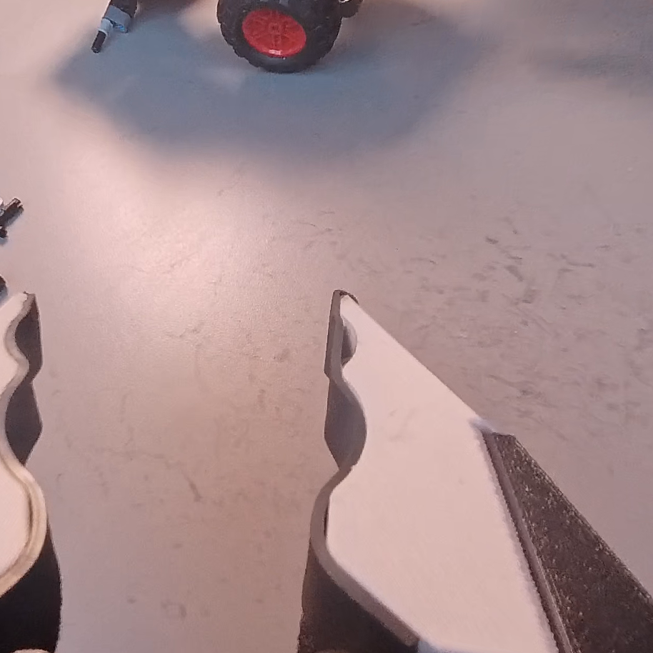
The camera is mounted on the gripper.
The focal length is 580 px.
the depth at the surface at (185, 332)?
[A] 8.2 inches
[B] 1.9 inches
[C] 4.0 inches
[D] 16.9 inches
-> [A]
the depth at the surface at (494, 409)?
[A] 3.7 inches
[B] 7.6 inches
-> [B]
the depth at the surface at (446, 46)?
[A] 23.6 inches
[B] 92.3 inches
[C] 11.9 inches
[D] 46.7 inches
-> [C]
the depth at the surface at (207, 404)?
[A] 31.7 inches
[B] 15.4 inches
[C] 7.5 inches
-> [C]
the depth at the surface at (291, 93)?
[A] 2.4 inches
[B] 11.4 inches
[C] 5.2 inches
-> [B]
